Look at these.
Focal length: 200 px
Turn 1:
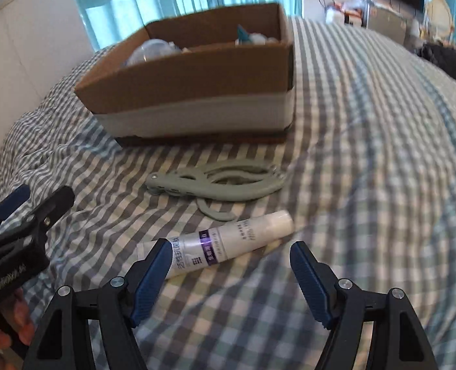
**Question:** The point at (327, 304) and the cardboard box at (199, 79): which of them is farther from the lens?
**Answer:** The cardboard box at (199, 79).

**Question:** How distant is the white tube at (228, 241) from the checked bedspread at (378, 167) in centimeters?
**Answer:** 14.0 cm.

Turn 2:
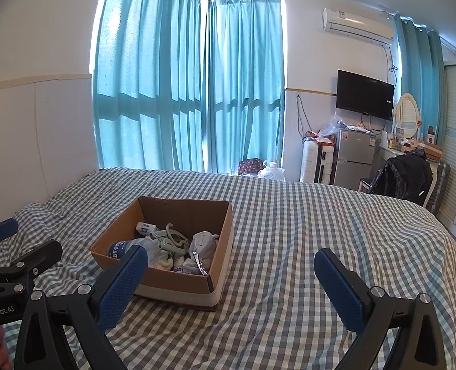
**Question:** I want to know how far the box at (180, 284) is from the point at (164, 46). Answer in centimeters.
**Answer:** 165.0 cm.

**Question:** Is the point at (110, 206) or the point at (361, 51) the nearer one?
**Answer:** The point at (110, 206).

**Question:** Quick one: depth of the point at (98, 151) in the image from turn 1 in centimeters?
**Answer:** 23.1 cm.

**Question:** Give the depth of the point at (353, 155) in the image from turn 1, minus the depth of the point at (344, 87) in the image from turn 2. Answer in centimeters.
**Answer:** -150.0 cm.

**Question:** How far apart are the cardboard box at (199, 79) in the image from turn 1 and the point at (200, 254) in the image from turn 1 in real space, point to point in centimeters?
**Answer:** 12.7 cm.

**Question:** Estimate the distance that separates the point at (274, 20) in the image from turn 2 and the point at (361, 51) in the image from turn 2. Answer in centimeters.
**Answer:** 106.7 cm.

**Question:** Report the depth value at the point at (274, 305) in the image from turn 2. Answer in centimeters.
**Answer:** 26.7 cm.

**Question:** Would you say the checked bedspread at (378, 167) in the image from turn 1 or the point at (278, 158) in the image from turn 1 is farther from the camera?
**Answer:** The point at (278, 158) in the image from turn 1.

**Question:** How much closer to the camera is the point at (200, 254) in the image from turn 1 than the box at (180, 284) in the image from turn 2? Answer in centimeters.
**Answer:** 12.2 cm.

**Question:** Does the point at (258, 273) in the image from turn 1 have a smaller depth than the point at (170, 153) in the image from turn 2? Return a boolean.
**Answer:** True

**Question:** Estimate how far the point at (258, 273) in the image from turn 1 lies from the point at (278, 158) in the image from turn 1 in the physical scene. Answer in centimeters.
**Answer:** 11.2 cm.

